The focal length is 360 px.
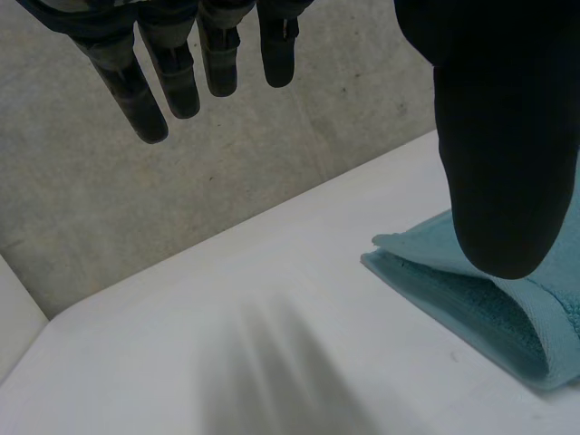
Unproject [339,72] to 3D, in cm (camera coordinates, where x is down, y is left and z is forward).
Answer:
(-28.8, -9.4, 68.6)

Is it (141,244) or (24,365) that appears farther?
(141,244)

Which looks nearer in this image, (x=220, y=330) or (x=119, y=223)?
(x=220, y=330)

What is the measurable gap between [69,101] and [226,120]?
250 mm

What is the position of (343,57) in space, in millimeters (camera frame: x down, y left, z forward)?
(-314, -101, 683)

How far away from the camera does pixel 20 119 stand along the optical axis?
1.809 ft

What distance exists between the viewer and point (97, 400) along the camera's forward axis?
318 millimetres

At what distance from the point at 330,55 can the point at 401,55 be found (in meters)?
0.158

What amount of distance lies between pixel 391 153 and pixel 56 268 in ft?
2.167

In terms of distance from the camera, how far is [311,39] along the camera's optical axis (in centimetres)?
65.8

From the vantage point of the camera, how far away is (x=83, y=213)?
0.603 metres

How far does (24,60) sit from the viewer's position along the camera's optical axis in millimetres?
538

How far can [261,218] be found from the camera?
65.5cm

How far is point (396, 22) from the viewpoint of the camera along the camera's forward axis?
700mm

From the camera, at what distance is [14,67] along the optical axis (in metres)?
0.537

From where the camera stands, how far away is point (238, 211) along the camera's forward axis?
26.81 inches

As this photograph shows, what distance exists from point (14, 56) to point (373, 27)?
2.014 feet

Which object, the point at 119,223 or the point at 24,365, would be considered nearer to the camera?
the point at 24,365

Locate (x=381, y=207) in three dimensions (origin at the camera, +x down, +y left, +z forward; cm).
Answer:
(-1.8, -12.8, 50.7)

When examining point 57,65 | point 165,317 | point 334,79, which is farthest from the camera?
point 334,79

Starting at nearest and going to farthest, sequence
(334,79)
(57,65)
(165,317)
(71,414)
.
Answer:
(71,414), (165,317), (57,65), (334,79)

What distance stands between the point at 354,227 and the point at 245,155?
0.941 feet

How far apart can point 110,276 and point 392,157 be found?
576mm
